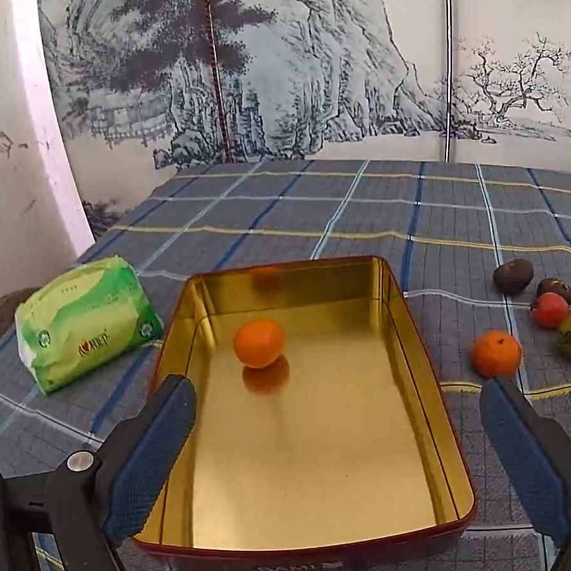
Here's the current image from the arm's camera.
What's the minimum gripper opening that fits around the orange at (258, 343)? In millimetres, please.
41 mm
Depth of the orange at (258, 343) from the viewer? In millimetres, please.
288 mm
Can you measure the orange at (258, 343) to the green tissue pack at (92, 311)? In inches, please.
5.9 in
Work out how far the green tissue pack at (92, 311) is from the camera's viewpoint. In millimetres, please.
286 mm
